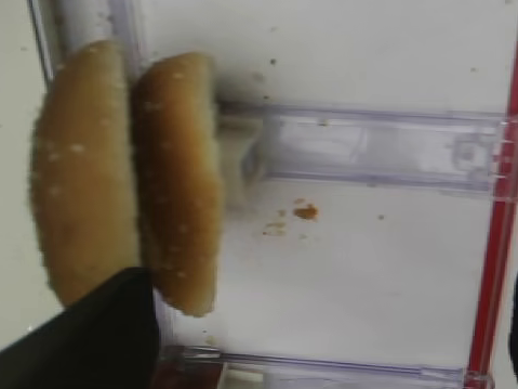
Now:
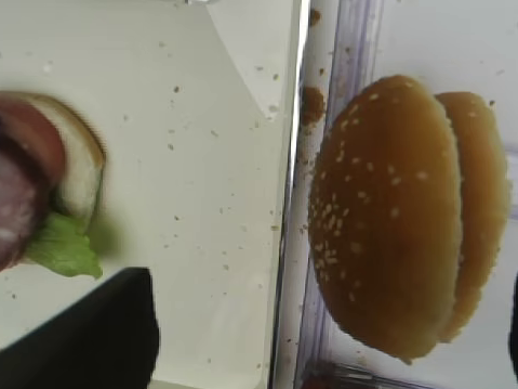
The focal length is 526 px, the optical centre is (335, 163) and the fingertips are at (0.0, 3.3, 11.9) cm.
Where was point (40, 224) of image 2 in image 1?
out of view
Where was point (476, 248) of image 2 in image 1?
[196, 217]
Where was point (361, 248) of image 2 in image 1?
[43, 231]
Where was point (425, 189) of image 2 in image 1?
[83, 162]
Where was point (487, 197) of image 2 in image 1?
[194, 163]
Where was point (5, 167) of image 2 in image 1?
out of view
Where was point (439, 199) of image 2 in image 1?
[101, 173]
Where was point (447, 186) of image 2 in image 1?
[109, 158]
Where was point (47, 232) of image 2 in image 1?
out of view
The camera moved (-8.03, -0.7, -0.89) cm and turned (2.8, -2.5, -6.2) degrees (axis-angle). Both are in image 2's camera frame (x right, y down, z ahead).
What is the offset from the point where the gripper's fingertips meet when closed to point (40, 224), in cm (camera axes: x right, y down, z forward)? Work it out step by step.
Same point in image 1: out of view, so can't triangulate
Depth ≈ 24.8 cm
Right of the camera ≈ -13.7 cm
Down from the camera ≈ 2.8 cm
Offset = (right, down, depth) − fingertips = (-13.7, 2.8, 24.8) − (0.0, 3.3, 11.9) = (-13.7, -0.5, 12.9) cm
Would the fingertips close on that exact spot? no
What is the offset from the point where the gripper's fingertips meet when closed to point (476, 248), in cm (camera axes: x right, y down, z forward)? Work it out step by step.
Same point in image 1: (196, 217)
Lens distortion: small
With the camera's turn undone = (196, 217) rotated by (-2.8, 2.5, 6.2) degrees = (213, 228)
Disparity in x = 213 − 476 = -263 px
Pixels from centre = 213 − 335 = -122 px
Depth = (focal length × move right − pixels from centre × move ahead) / disparity = (526 × (-8.03) − (-122) × (-0.89)) / (-263) = (-4223.78 − 108.58) / (-263) = -4332.36 / (-263) = 16.5 cm
Right of the camera = (x − centre x) × depth / focal length = (476 − 335) × 16.5 / 526 = 4.4 cm
Down from the camera = (y − centre y) × depth / focal length = (248 − 163) × 16.5 / 526 = 2.7 cm
Offset = (right, down, depth) − fingertips = (4.4, 2.7, 16.5) − (0.0, 3.3, 11.9) = (4.4, -0.6, 4.6) cm
Would the fingertips close on that exact spot? no
